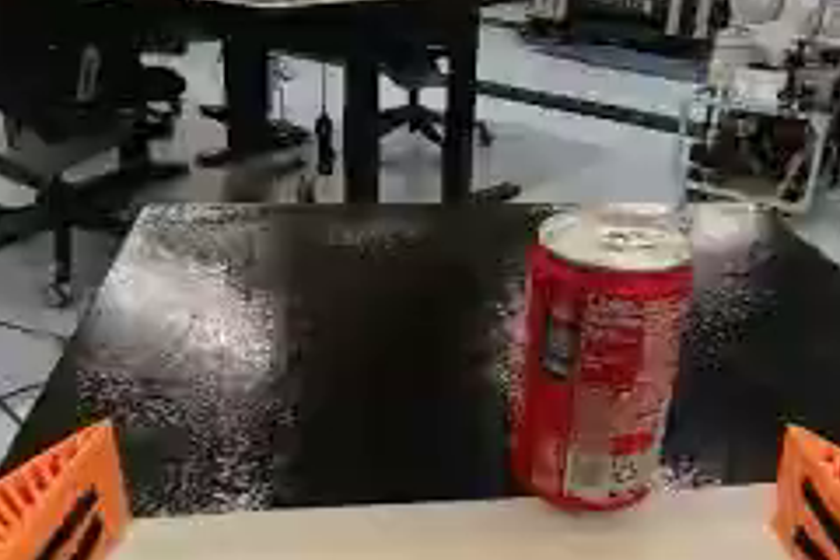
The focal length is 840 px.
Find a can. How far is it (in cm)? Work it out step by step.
Pixel: (600, 369)
Opposite edges: (520, 345), (676, 365)
Apparent span = √((676 - 520)² + (365 - 345)²) = 157 px
Real span ≈ 5.5 cm
Depth = focal length · real span / apparent span = 840 · 5.5 / 157 = 29.4 cm
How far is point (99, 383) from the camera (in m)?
0.403
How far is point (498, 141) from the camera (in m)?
3.800
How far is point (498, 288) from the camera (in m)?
0.527
